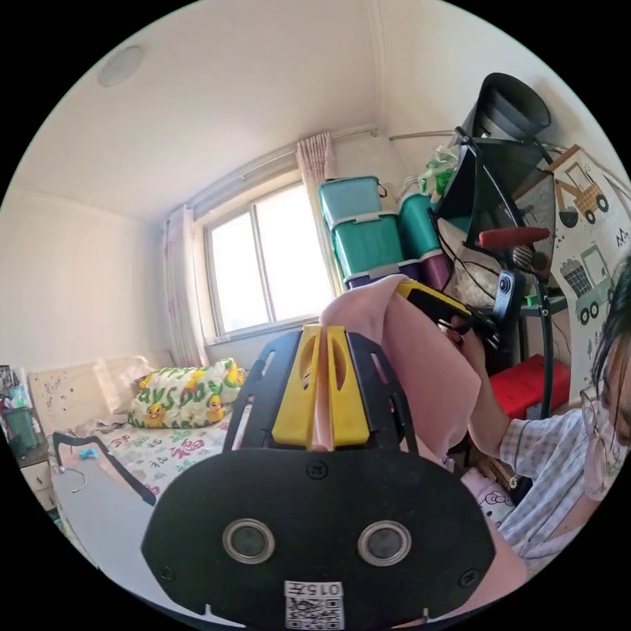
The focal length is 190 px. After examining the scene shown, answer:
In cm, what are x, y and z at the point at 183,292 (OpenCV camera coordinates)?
(-186.0, -32.8, 233.4)

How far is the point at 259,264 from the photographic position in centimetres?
247.7

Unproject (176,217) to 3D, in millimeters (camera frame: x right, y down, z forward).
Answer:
(-2250, -1594, 2394)

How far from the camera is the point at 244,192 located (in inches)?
89.81

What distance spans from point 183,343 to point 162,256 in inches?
60.48

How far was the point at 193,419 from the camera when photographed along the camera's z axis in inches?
51.96

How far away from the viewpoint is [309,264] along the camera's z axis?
2.339 m

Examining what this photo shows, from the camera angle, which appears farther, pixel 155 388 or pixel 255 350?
pixel 255 350

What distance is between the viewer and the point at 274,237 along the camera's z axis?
245.0 cm

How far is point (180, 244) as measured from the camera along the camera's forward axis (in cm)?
235.9

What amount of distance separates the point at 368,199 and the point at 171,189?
2860 millimetres

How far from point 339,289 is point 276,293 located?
100.2cm

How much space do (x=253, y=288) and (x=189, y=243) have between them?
1274 millimetres

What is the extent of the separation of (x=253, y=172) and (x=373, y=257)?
2290 millimetres

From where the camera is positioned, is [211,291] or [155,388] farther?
[211,291]

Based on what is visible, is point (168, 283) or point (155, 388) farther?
point (168, 283)

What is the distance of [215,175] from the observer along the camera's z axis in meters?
2.169

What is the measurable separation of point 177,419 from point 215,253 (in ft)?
7.843

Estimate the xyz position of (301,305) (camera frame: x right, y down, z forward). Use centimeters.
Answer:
(-17.4, -12.3, 238.4)

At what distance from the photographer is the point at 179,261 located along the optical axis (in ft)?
7.734

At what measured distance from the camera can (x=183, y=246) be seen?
2.340 m
